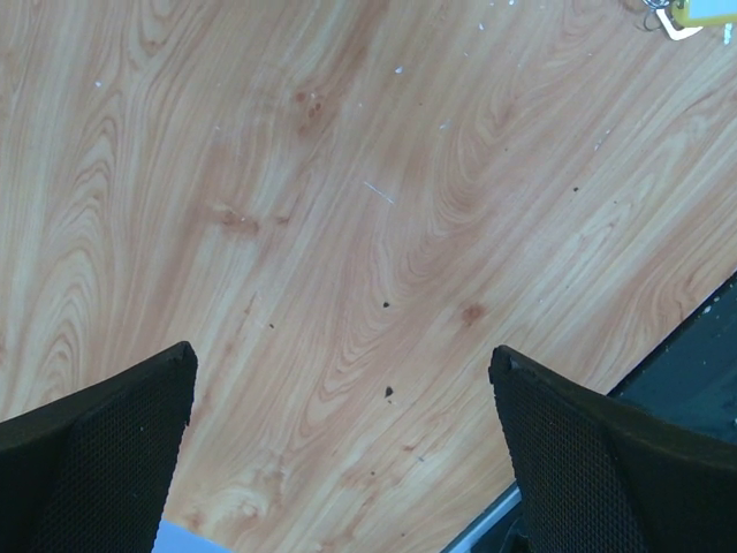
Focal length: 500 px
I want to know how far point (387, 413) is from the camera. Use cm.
38.4 cm
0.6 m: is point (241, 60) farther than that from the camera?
no
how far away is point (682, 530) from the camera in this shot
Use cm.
6.5 cm
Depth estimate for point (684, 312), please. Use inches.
12.8 in
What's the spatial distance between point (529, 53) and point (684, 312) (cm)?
19.2 cm
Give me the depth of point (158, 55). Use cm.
28.6 cm
